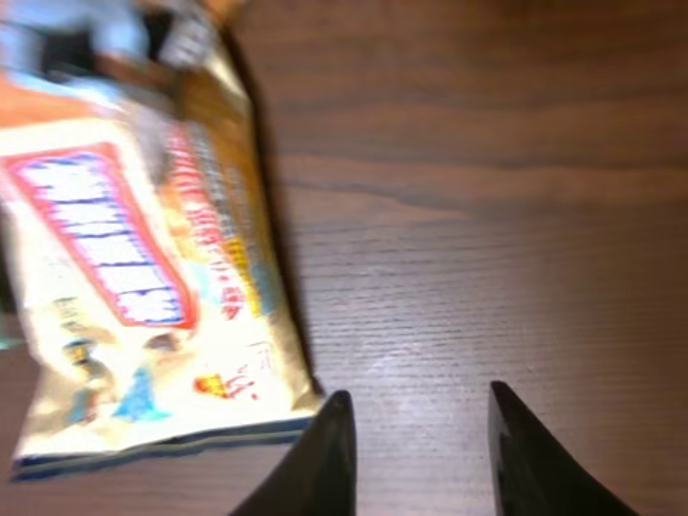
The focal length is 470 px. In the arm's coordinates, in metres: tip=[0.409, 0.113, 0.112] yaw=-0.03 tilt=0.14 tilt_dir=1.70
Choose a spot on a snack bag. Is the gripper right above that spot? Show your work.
Snack bag: at (103, 122)
Where the gripper would land: (417, 251)
Offset right in the picture ~ -0.101 m
Offset up in the picture ~ 0.059 m
Picture right, in the arm's axes = (cos(yaw), sin(yaw)) = (cos(-0.03), sin(-0.03)) = (1.000, -0.030)
Picture up, in the arm's axes = (-sin(yaw), cos(yaw)) = (0.030, 1.000)
Move = offset right * picture right + offset up * picture up = -0.101 * (1.000, -0.030) + 0.059 * (0.030, 1.000) = (-0.099, 0.062) m
New position = tip + move = (0.409, 0.113) + (-0.099, 0.062) = (0.310, 0.175) m
Length of the move = sqrt((-0.099)**2 + 0.062**2) = 0.117 m
Lined up (within 0.02 m)? 0.117 >= 0.02, so no
